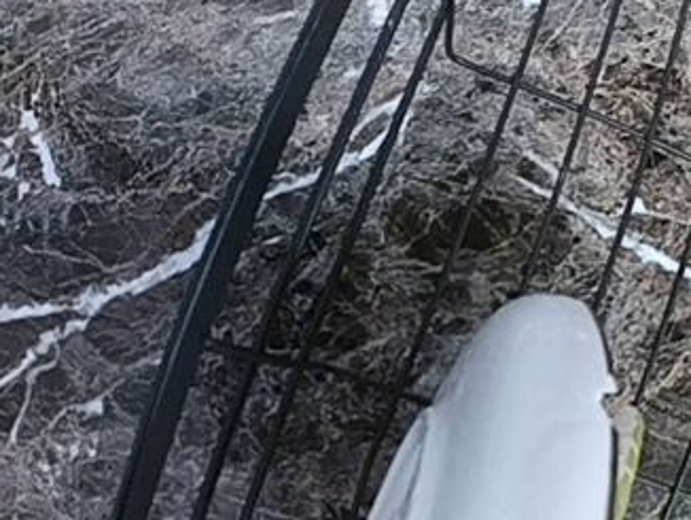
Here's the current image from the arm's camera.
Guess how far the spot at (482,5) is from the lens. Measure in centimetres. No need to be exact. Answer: 28 centimetres
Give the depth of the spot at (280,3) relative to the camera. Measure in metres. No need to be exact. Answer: 0.29 metres
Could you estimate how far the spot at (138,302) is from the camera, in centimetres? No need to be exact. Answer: 27 centimetres
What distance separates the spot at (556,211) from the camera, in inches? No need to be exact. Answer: 10 inches
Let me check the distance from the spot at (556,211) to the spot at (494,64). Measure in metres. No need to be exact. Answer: 0.06 metres
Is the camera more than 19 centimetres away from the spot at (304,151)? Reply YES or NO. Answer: YES
